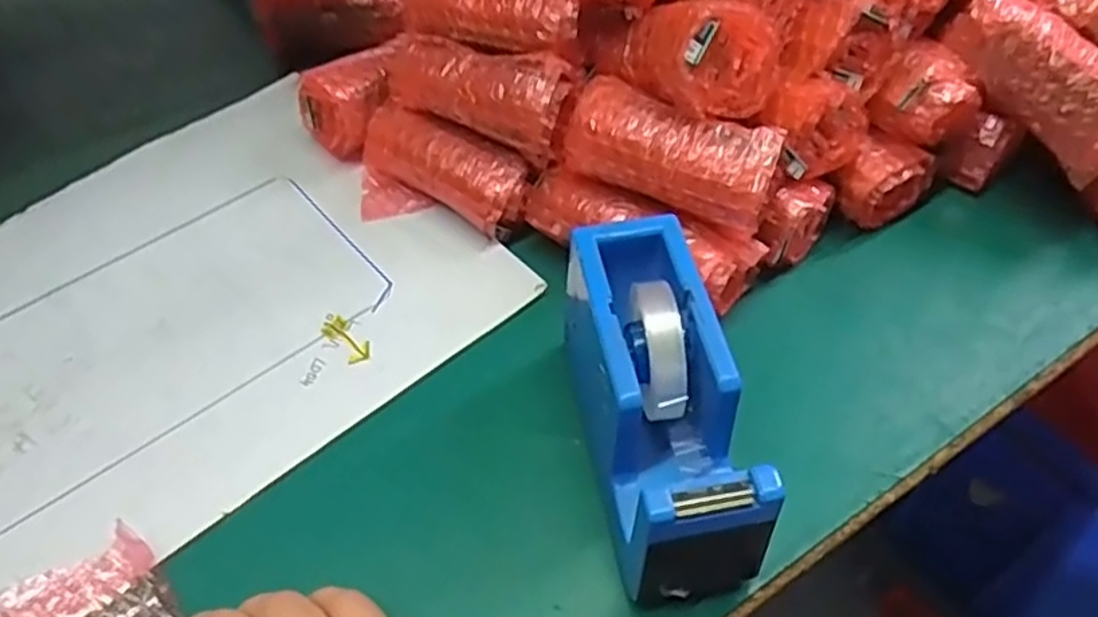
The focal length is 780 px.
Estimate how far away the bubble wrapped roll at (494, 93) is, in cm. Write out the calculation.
Opposite edges: (397, 49), (558, 124)
Physical size ≈ 9.2 cm
Size in the image = √((558 − 397)² + (124 − 49)²) = 178 px
Depth = focal length × physical size / size in the image = 780 × 9.2 / 178 = 40.3 cm
